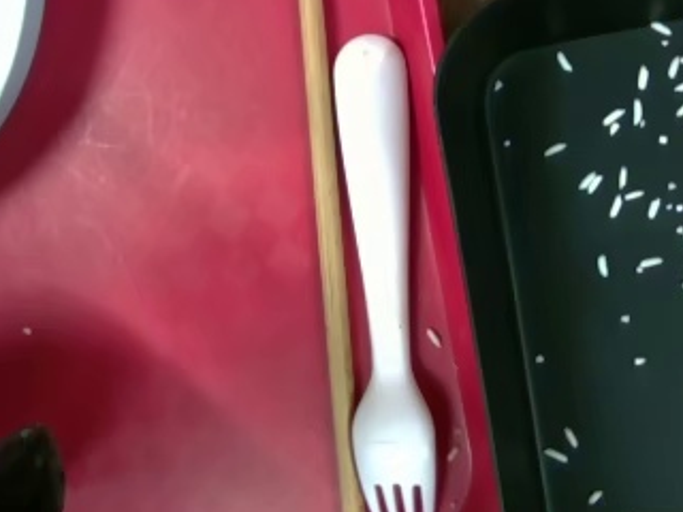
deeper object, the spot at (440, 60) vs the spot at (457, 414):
The spot at (457, 414)
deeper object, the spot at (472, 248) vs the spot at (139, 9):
The spot at (139, 9)
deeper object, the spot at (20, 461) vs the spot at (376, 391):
The spot at (376, 391)
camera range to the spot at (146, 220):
0.235 metres
